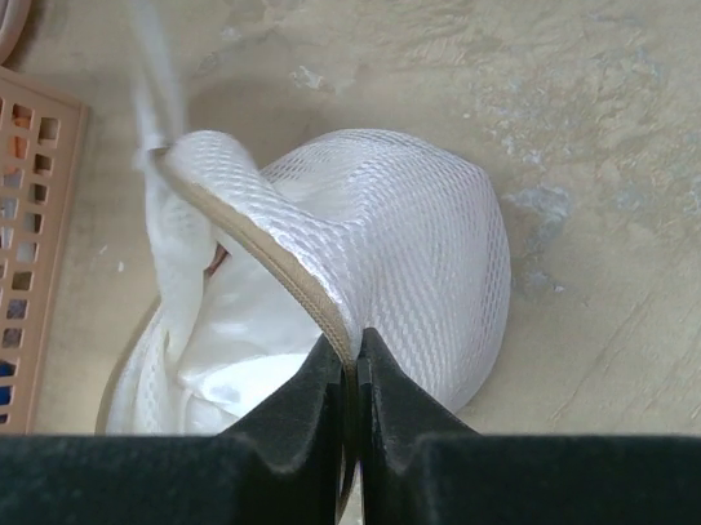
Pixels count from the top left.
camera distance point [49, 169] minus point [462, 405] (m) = 0.148
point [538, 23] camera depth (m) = 0.285
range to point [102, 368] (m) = 0.387
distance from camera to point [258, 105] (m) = 0.354
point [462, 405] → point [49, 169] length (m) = 0.334
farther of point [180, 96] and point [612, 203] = point [180, 96]
